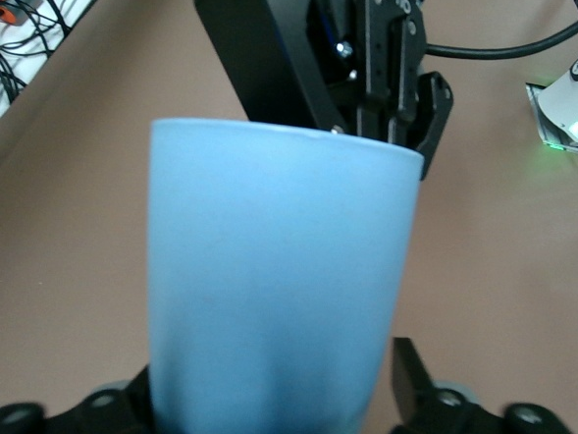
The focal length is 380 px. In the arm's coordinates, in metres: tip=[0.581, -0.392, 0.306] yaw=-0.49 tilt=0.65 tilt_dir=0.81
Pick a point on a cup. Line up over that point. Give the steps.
Cup: pixel (280, 224)
Where the gripper would land: (293, 347)
Gap right in the picture ~ -0.015 m
Gap up in the picture ~ 0.013 m
Picture right, in the arm's axes = (cos(yaw), sin(yaw)) = (cos(-0.49), sin(-0.49)) = (0.882, -0.471)
Picture up, in the arm's axes = (-sin(yaw), cos(yaw)) = (0.471, 0.882)
Move = gap right * picture right + gap up * picture up = -0.015 * (0.882, -0.471) + 0.013 * (0.471, 0.882) = (-0.007, 0.019) m
Target = tip + move = (0.581, -0.392) + (-0.007, 0.019) = (0.574, -0.373) m
Distance to move = sqrt((-0.007)**2 + 0.019**2) = 0.02025 m
Already lined up (within 0.02 m)? 0.02025 >= 0.02, so no
